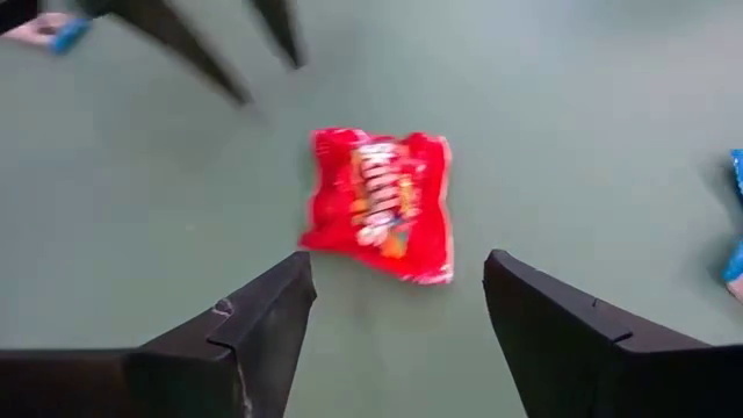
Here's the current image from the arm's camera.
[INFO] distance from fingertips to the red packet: 6 cm
